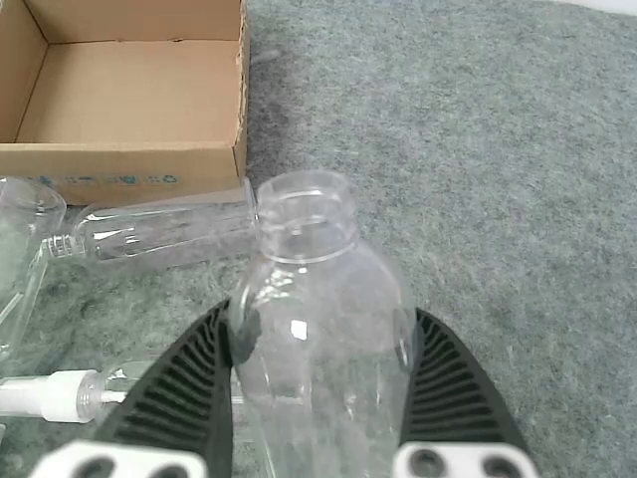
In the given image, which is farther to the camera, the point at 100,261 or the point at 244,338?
the point at 100,261

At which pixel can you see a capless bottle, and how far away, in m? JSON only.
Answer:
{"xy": [159, 234], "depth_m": 0.265}

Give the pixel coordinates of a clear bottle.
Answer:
(310, 270)

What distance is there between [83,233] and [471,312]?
0.224 metres

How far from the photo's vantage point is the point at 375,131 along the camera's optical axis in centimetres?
31.2

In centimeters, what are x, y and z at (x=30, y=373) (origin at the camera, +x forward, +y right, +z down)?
(23.6, -15.6, 7.1)

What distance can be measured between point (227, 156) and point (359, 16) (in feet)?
0.679

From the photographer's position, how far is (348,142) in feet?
1.009

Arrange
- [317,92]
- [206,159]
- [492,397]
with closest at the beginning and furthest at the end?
[492,397], [206,159], [317,92]

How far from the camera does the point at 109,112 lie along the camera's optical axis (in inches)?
12.60

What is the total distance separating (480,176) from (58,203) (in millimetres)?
259

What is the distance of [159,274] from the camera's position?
263 millimetres

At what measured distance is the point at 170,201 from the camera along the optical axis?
27.3cm

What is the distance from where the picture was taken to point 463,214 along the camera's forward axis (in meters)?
0.281

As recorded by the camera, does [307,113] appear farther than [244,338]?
Yes

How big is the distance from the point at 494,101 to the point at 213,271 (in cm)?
22.9

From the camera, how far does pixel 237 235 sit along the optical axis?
273 mm

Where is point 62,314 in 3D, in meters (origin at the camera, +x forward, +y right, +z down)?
(0.253, -0.149, 0.042)

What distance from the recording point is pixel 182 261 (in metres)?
0.266
